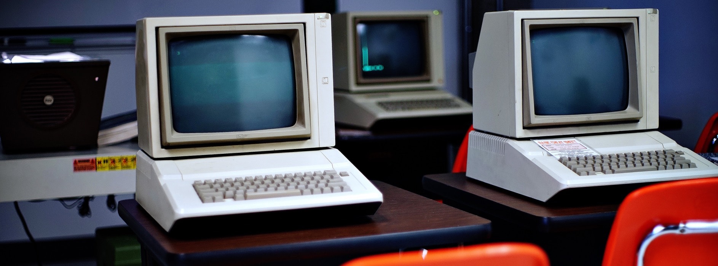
**What's the actual width across the screen bezel at pixel (234, 136)? Report lengths in m.**
0.28 m

**What depth would a depth sensor at the camera report for the white paper at pixel (566, 148)? Report lengths in m.**
1.95 m

**I need the length of the white paper at pixel (566, 148). Report lengths in m.**
0.14 m

